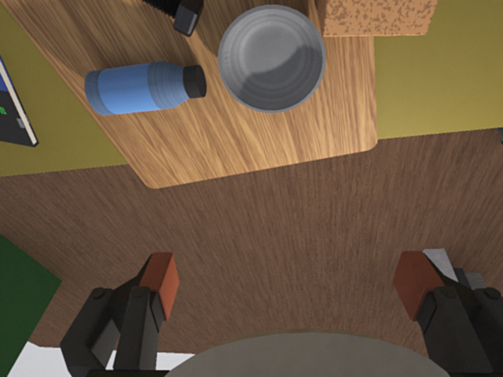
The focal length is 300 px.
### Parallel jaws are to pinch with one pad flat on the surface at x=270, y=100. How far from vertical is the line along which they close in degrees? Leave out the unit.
52

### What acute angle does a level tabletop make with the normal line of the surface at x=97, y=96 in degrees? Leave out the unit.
74

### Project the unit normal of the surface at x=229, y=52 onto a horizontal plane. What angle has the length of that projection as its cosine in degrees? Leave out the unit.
37

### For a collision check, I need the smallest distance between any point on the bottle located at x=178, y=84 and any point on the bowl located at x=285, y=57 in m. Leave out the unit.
0.020

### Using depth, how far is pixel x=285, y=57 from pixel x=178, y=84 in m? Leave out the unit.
0.104

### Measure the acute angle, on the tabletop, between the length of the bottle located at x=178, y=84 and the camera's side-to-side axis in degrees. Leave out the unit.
10

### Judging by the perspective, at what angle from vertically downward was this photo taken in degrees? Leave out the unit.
46

